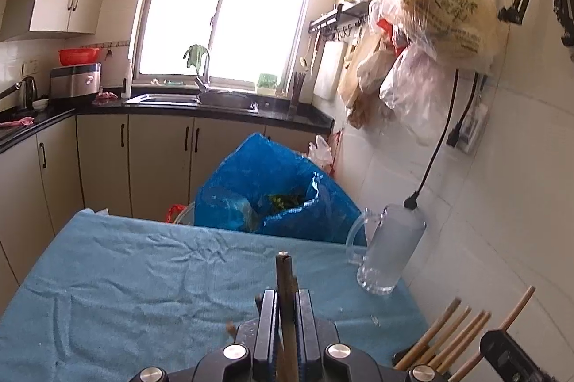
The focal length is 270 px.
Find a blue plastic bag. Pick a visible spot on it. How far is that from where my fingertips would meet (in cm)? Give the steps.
Where the fingertips would meet: at (286, 298), depth ≈ 13.1 cm
Blue plastic bag: at (234, 200), depth ≈ 73.5 cm
Ahead = object depth − fingertip depth = 73.5 − 13.1 = 60.4 cm
Right of the fingertips ≈ -14.4 cm
Down from the fingertips ≈ -11.0 cm
Total distance = √(ahead² + right² + down²) = √(60.4² + (-14.4)² + (-11.0)²) = 63.1 cm
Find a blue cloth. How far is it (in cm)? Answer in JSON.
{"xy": [118, 298], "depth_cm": 33.3}
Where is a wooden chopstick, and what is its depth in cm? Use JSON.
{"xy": [467, 368], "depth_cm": 13.3}
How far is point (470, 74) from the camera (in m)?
0.440
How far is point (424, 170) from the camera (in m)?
0.638
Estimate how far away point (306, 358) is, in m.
0.075
